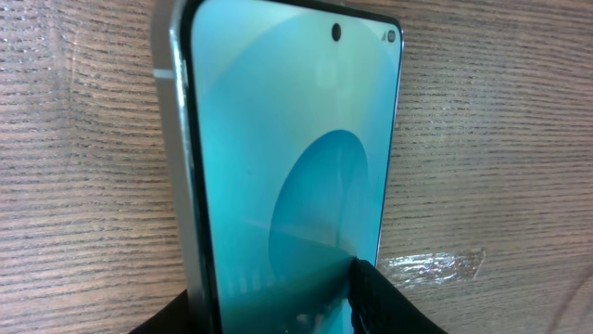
Q: Report the depth value at the phone.
A: Around 0.06 m
Q: Along the tool's up/down axis, how far is the phone from the gripper's pointing line?
A: Up 0.06 m
